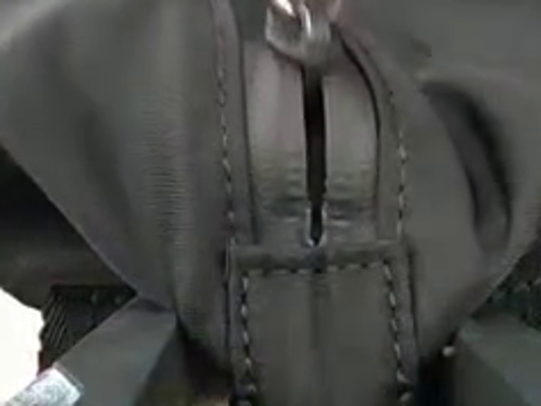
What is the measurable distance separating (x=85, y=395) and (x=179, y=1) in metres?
0.048

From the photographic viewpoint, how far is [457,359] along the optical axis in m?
0.085

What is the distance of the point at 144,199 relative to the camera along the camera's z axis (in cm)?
8.8

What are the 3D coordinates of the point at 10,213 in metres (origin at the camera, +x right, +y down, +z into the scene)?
(-0.036, 0.001, 0.100)

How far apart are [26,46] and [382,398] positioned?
0.060m

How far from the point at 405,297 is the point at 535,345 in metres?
0.015

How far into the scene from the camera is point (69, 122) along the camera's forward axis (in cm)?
8.9

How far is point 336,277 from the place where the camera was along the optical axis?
8.5 cm

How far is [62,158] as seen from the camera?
8.9cm

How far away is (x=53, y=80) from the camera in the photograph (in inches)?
3.53

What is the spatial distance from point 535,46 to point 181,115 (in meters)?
0.047

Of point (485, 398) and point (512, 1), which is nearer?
point (485, 398)

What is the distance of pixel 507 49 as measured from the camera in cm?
9.7

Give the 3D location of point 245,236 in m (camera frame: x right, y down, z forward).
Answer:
(-0.003, 0.004, 0.086)

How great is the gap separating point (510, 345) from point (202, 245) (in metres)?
0.036

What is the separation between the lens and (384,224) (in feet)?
0.282

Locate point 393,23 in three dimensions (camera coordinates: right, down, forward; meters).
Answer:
(0.016, -0.023, 0.096)

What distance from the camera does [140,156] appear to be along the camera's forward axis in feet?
0.289

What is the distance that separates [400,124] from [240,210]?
0.84 inches

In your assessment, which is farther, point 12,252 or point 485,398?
point 12,252
